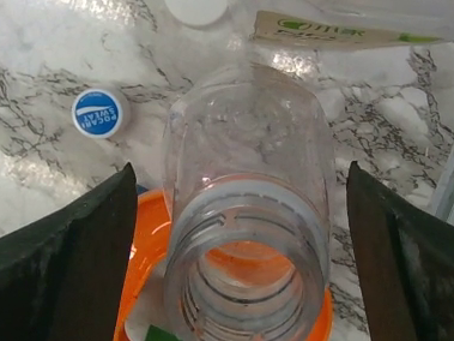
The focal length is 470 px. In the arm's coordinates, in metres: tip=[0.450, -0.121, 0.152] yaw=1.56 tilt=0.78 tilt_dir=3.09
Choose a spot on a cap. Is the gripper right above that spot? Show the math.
Cap: at (98, 109)
Going straight down, the gripper lands at: (241, 180)
Offset right in the picture ≈ -0.080 m
Offset up in the picture ≈ 0.015 m
Picture right, in the arm's axes = (cos(yaw), sin(yaw)) = (cos(1.56), sin(1.56)) = (0.011, 1.000)
Picture up, in the arm's axes = (-sin(yaw), cos(yaw)) = (-1.000, 0.011)
Move = offset right × picture right + offset up × picture up = -0.080 × (0.011, 1.000) + 0.015 × (-1.000, 0.011) = (-0.016, -0.080) m
Goal = tip + move = (0.450, -0.121) + (-0.016, -0.080) = (0.434, -0.201) m
Length of the move = √((-0.016)² + (-0.080)²) = 0.082 m
Lined up (within 0.02 m)? 0.082 ≥ 0.02, so no
